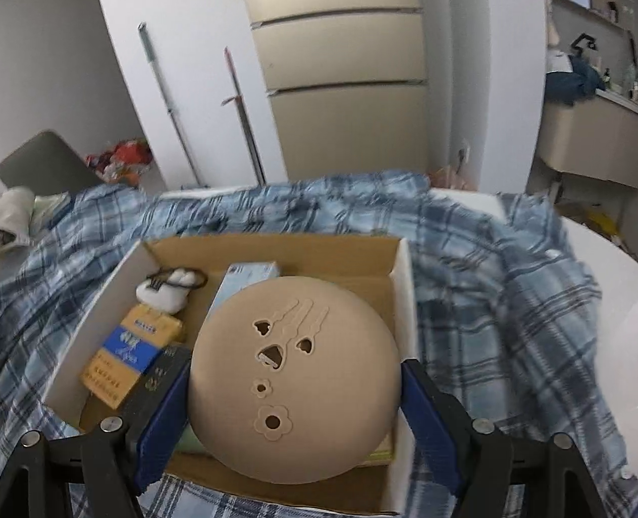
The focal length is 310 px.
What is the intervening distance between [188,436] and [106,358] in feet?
0.315

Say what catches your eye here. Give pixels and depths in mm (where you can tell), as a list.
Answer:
- open cardboard box (404,296): 195 mm
- white desk (624,286)

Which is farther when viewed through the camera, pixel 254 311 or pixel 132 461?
pixel 254 311

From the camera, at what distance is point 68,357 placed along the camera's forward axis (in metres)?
0.171

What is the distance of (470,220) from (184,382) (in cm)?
25.0

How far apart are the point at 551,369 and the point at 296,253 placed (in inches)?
8.10

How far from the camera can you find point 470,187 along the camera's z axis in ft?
4.127

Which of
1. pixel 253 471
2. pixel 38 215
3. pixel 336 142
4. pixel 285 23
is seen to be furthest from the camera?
pixel 336 142

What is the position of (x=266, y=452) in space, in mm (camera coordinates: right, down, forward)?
(-16, 63, 85)

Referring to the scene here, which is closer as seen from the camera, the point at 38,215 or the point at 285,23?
the point at 38,215

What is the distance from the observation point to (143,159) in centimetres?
250.4

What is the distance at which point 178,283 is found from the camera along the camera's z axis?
24.1cm

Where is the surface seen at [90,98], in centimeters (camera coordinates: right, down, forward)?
(-219.7, -165.8, 214.3)

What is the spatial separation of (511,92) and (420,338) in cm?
112.9

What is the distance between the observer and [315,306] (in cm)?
11.9

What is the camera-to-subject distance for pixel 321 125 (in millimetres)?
994

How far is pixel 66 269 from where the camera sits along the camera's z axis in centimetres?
28.8

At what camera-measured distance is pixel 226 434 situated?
87 millimetres
